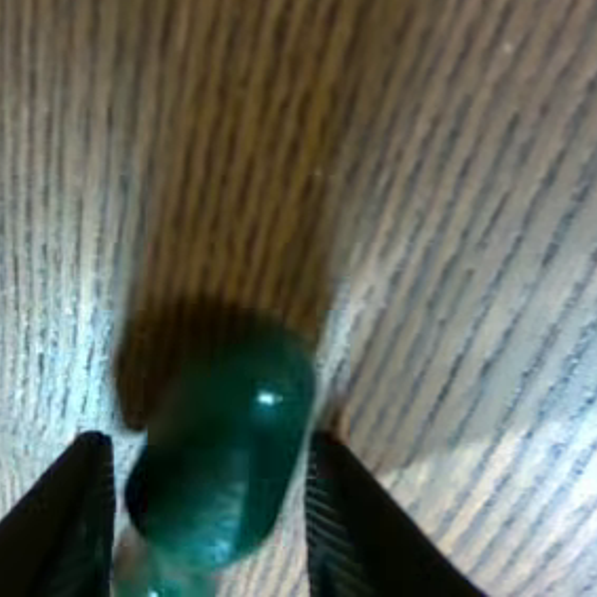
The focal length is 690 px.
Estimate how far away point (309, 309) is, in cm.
8.5
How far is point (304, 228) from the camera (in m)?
0.079
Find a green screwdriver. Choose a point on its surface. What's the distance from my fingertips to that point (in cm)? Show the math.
Where the fingertips would meet: pixel (207, 466), depth: about 9.5 cm
Green screwdriver: pixel (220, 439), depth: about 8.5 cm
Forward = object depth - fingertip depth = 8.5 - 9.5 = -1.0 cm
Right of the fingertips: about 0.2 cm
Down from the fingertips: about -0.7 cm
Distance = sqrt(forward^2 + right^2 + down^2) = sqrt((-1.0)^2 + 0.2^2 + (-0.7)^2) = 1.2 cm
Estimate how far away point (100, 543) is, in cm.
8.5
